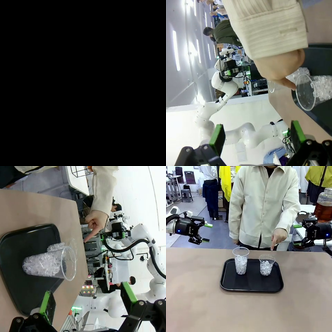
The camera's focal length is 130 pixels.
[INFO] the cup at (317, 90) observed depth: 0.29 meters
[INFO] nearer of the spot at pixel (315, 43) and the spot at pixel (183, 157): the spot at pixel (183, 157)
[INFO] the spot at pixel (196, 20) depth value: 4.05 meters
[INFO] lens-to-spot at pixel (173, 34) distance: 2.69 meters
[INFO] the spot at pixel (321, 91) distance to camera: 0.28 meters
